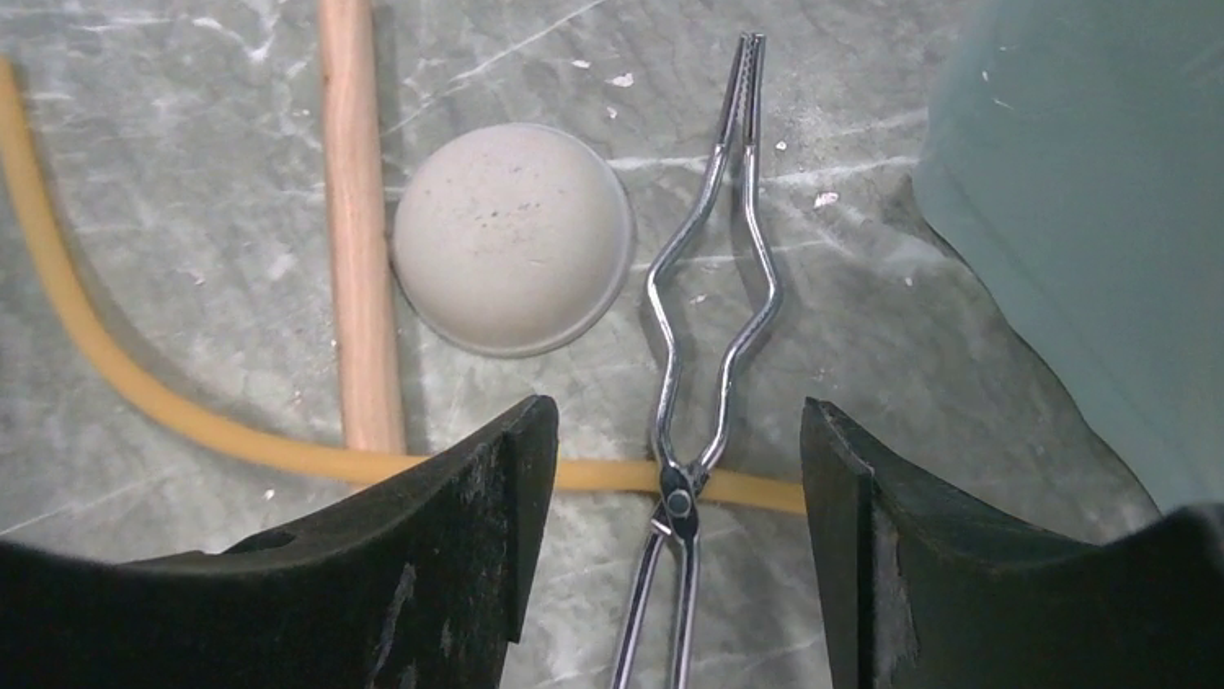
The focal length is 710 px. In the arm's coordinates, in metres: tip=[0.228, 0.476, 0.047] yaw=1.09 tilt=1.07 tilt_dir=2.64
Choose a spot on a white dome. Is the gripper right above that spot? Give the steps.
White dome: at (511, 235)
Going straight down, the gripper lands at: (680, 429)
Gap right in the image ~ -0.042 m
Gap up in the image ~ 0.047 m
Image right, in the arm's axes = (cos(yaw), sin(yaw)) = (cos(1.09), sin(1.09)) = (0.462, 0.887)
Image up, in the arm's axes = (-sin(yaw), cos(yaw)) = (-0.887, 0.462)
Move = gap right * image right + gap up * image up = -0.042 * (0.462, 0.887) + 0.047 * (-0.887, 0.462) = (-0.061, -0.016) m
New position = tip + move = (0.228, 0.476) + (-0.061, -0.016) = (0.167, 0.460) m
Distance to move = sqrt((-0.061)**2 + (-0.016)**2) = 0.063 m
Lined up (within 0.02 m)? 0.063 >= 0.02, so no
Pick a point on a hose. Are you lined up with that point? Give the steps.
Hose: at (160, 408)
Going straight down, the gripper lands at: (680, 429)
Gap right in the image ~ -0.127 m
Gap up in the image ~ 0.004 m
Image right, in the arm's axes = (cos(yaw), sin(yaw)) = (cos(1.09), sin(1.09)) = (0.462, 0.887)
Image up, in the arm's axes = (-sin(yaw), cos(yaw)) = (-0.887, 0.462)
Move = gap right * image right + gap up * image up = -0.127 * (0.462, 0.887) + 0.004 * (-0.887, 0.462) = (-0.062, -0.111) m
New position = tip + move = (0.228, 0.476) + (-0.062, -0.111) = (0.166, 0.365) m
Distance to move = sqrt((-0.062)**2 + (-0.111)**2) = 0.127 m
Lined up (within 0.02 m)? 0.127 >= 0.02, so no
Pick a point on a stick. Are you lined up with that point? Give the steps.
Stick: at (359, 219)
Going straight down, the gripper lands at: (680, 429)
Gap right in the image ~ -0.083 m
Gap up in the image ~ 0.053 m
Image right, in the arm's axes = (cos(yaw), sin(yaw)) = (cos(1.09), sin(1.09)) = (0.462, 0.887)
Image up, in the arm's axes = (-sin(yaw), cos(yaw)) = (-0.887, 0.462)
Move = gap right * image right + gap up * image up = -0.083 * (0.462, 0.887) + 0.053 * (-0.887, 0.462) = (-0.085, -0.049) m
New position = tip + move = (0.228, 0.476) + (-0.085, -0.049) = (0.143, 0.427) m
Distance to move = sqrt((-0.085)**2 + (-0.049)**2) = 0.098 m
Lined up (within 0.02 m)? 0.098 >= 0.02, so no
